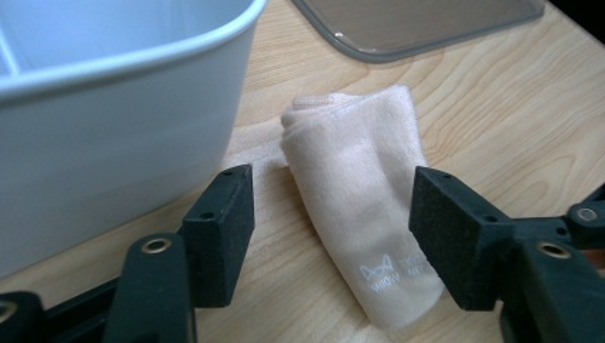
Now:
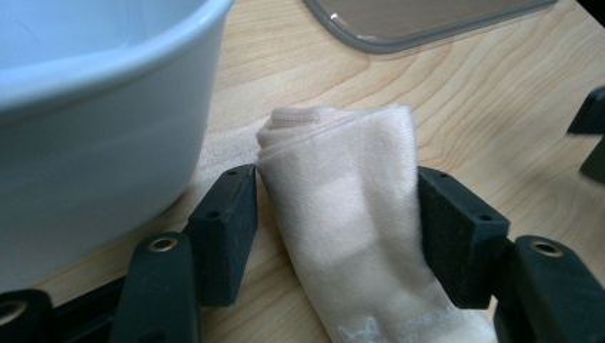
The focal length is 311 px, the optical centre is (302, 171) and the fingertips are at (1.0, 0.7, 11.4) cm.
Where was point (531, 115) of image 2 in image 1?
[521, 112]
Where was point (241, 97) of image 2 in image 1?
[260, 99]
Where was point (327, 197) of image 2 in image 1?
[348, 159]
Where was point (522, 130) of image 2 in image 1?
[513, 125]
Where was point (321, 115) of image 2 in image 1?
[336, 98]
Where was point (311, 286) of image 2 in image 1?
[332, 244]
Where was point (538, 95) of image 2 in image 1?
[527, 95]
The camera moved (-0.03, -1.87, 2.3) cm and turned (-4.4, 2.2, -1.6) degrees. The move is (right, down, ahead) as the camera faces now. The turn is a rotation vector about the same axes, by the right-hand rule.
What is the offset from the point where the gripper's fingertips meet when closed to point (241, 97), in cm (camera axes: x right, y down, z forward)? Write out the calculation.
In image 1: (260, 99)
Lens distortion: small
Without the rotation = (260, 99) rotated by (4.4, -2.2, 1.6) degrees = (249, 71)
Shift in y = 71 − 97 = -26 px
Pixels from centre = 71 − 171 = -100 px
Depth = (focal length × move down − pixels from centre × move ahead) ÷ shift = (311 × (-1.87) − (-100) × 2.3) ÷ (-26) = (-581.57 − (-230)) ÷ (-26) = -351.57 ÷ (-26) = 13.5 cm
Right of the camera = (x − centre x) × depth ÷ focal length = (241 − 302) × 13.5 ÷ 311 = -2.6 cm
Down from the camera = (y − centre y) × depth ÷ focal length = (97 − 171) × 13.5 ÷ 311 = -3.2 cm
From the fingertips = (right, down, depth) − fingertips = (-2.6, -3.2, 13.5) − (1.0, 0.7, 11.4) = (-3.6, -3.9, 2.1) cm
Would the fingertips close on that exact spot? no
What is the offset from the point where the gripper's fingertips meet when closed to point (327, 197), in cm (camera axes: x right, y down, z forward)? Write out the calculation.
In image 1: (348, 159)
Lens distortion: small
Without the rotation = (348, 159) rotated by (4.4, -2.2, 1.6) degrees = (337, 136)
Shift in y = 136 − 197 = -61 px
Pixels from centre = 136 − 171 = -35 px
Depth = (focal length × move down − pixels from centre × move ahead) ÷ shift = (311 × (-1.87) − (-35) × 2.3) ÷ (-61) = (-581.57 − (-80.5)) ÷ (-61) = -501.07 ÷ (-61) = 8.2 cm
Right of the camera = (x − centre x) × depth ÷ focal length = (327 − 302) × 8.2 ÷ 311 = 0.7 cm
Down from the camera = (y − centre y) × depth ÷ focal length = (197 − 171) × 8.2 ÷ 311 = 0.7 cm
From the fingertips = (right, down, depth) − fingertips = (0.7, 0.7, 8.2) − (1.0, 0.7, 11.4) = (-0.3, 0.0, -3.2) cm
Would the fingertips close on that exact spot? maybe
